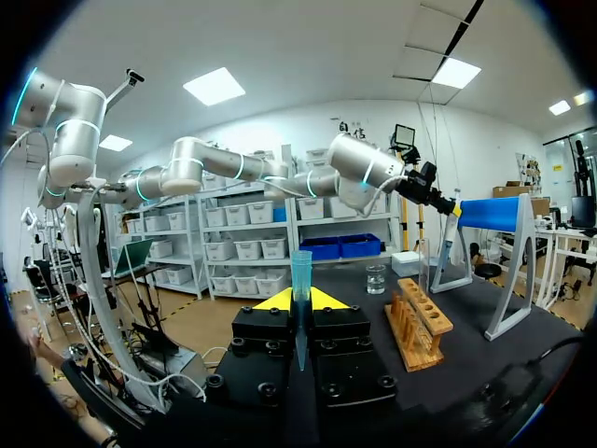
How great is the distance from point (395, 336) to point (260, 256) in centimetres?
208.8

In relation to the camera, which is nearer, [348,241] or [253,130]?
[348,241]

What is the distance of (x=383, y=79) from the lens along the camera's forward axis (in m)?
1.904

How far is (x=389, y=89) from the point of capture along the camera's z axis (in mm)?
2102

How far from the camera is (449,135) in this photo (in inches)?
88.52

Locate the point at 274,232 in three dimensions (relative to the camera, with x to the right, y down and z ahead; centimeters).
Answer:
(-37.2, 19.0, 262.8)

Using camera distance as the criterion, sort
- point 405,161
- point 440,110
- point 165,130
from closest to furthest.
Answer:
point 405,161 → point 440,110 → point 165,130

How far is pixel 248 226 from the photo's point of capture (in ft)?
6.999

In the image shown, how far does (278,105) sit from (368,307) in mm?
2843

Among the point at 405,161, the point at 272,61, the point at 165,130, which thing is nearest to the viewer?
the point at 272,61

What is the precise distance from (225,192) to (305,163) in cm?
111.4

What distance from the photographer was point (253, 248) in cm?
219.3

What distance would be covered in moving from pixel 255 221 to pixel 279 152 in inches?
42.15

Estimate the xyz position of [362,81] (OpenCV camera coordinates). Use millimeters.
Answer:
(771, -1759, 1999)

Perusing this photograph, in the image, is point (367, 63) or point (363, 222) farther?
point (363, 222)

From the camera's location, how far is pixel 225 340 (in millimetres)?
1395

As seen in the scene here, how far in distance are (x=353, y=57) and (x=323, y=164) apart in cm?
131.5

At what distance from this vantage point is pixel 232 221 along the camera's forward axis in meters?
2.223

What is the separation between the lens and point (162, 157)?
116.96 inches

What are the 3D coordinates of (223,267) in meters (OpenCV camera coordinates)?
(-1.133, 0.698, 2.609)

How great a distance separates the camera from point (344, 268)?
89.3 cm

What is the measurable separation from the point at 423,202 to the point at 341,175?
8.88 inches

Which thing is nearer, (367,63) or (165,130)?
(367,63)
